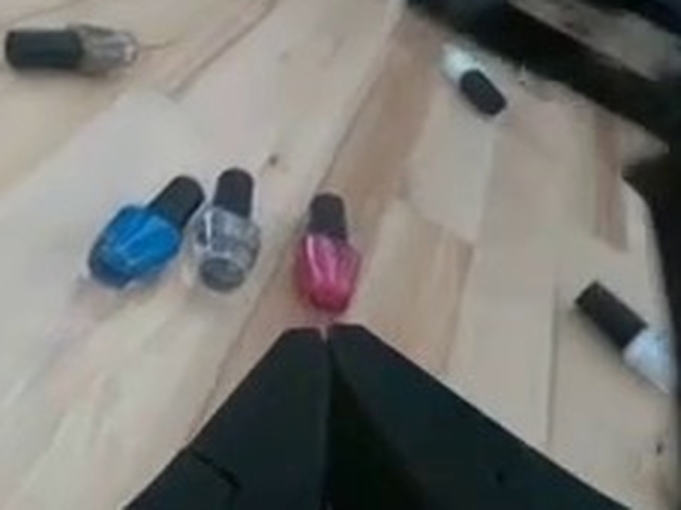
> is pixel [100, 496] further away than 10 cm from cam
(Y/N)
Y
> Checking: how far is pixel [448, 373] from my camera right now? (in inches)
Roughly 15.2 in.
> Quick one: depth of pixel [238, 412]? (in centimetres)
About 8.2 cm from the camera.
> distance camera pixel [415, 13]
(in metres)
0.691 m from the camera.
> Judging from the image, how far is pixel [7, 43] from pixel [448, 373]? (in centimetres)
approx 22.9 cm
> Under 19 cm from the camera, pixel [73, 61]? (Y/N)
N
